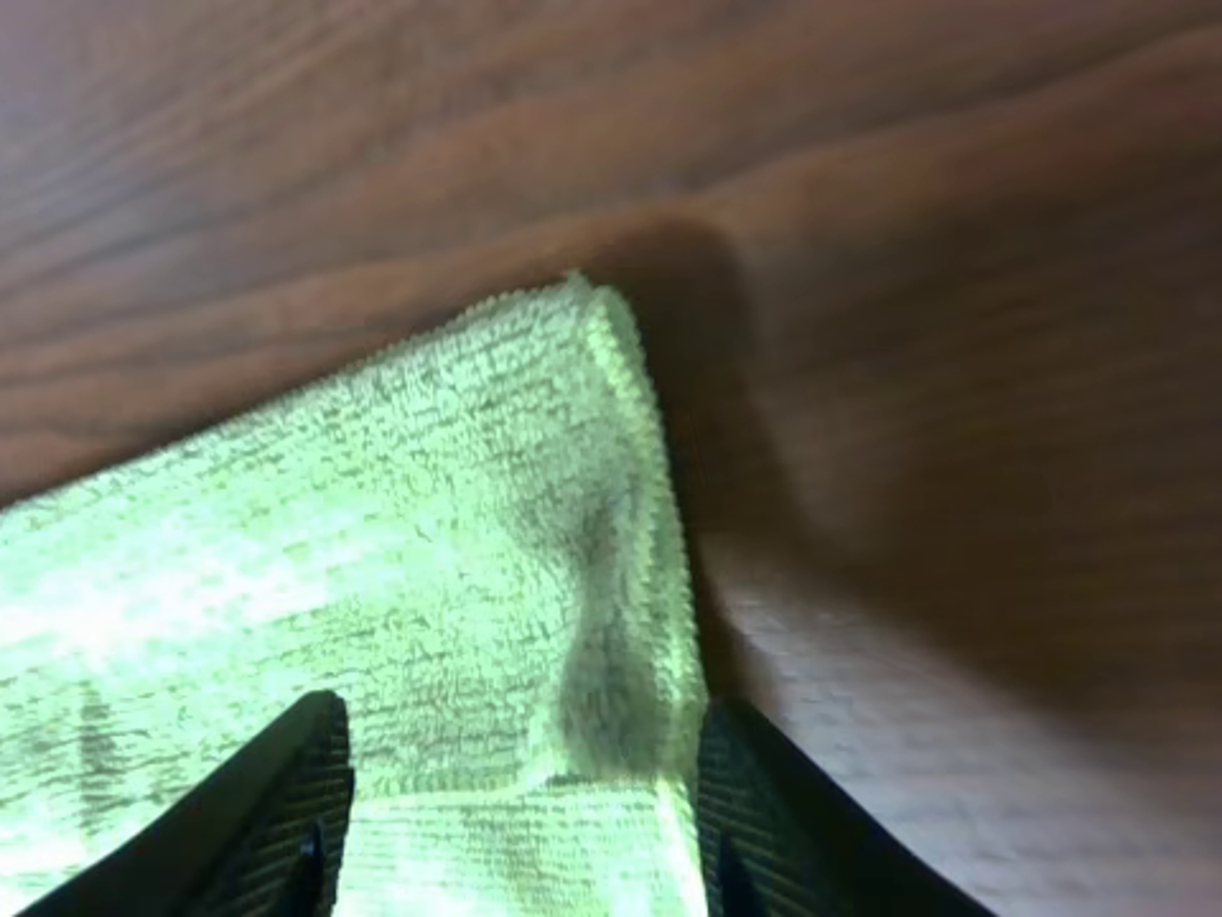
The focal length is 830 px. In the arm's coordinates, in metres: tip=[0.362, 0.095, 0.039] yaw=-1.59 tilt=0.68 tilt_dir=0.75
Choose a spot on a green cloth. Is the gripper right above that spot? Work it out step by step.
Green cloth: pixel (400, 546)
Where the gripper would land: (610, 705)
Gap right in the image ≈ -0.040 m
Gap up in the image ≈ 0.021 m
Image right, in the arm's axes = (cos(yaw), sin(yaw)) = (cos(-1.59), sin(-1.59)) = (-0.019, -1.000)
Image up, in the arm's axes = (-sin(yaw), cos(yaw)) = (1.000, -0.019)
Move = gap right · image right + gap up · image up = -0.040 · (-0.019, -1.000) + 0.021 · (1.000, -0.019) = (0.022, 0.040) m
Goal = tip + move = (0.362, 0.095) + (0.022, 0.040) = (0.384, 0.135) m
Length of the move = √(0.022² + 0.040²) = 0.046 m
Lined up (within 0.02 m)? 0.046 ≥ 0.02, so no
